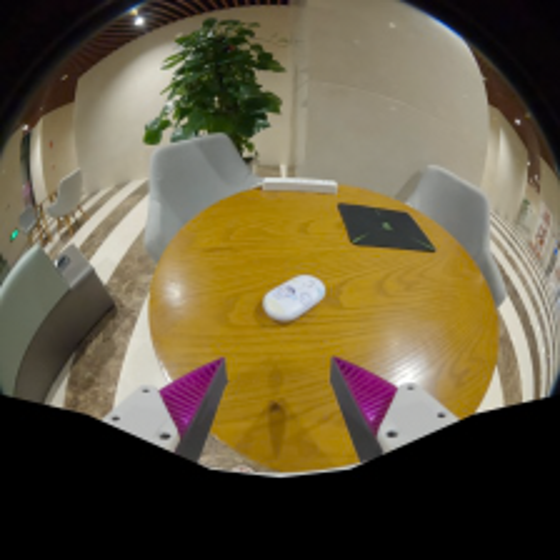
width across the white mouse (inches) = 2.0
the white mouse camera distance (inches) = 12.4
